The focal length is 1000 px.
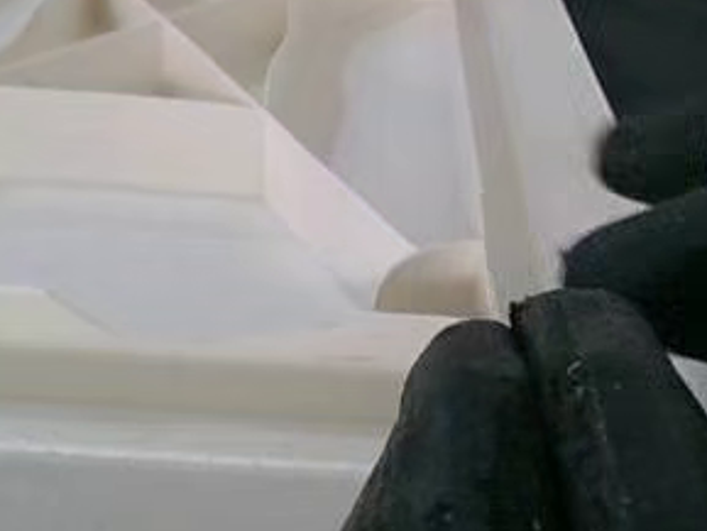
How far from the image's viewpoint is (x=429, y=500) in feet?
0.210

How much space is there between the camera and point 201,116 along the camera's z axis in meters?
0.276

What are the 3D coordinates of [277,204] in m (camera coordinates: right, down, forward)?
(-0.020, -0.016, 0.281)

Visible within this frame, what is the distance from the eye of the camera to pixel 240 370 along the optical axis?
0.573 feet

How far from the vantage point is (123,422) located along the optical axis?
6.82 inches

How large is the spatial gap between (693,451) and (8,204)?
0.250 m

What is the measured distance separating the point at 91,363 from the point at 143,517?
0.090 ft

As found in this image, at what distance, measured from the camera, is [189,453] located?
16.8cm

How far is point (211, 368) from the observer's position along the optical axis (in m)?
0.174

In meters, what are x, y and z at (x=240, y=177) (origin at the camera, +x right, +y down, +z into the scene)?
(-0.031, -0.023, 0.284)

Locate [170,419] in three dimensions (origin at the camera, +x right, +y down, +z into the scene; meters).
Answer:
(-0.030, 0.027, 0.174)

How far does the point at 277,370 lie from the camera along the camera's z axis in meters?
0.174

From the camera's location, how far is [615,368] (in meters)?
0.072

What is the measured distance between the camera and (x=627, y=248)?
12.7 cm

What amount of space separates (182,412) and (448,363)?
0.336 ft

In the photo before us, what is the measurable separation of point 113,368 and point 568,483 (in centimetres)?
12.2

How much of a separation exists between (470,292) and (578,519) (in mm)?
138
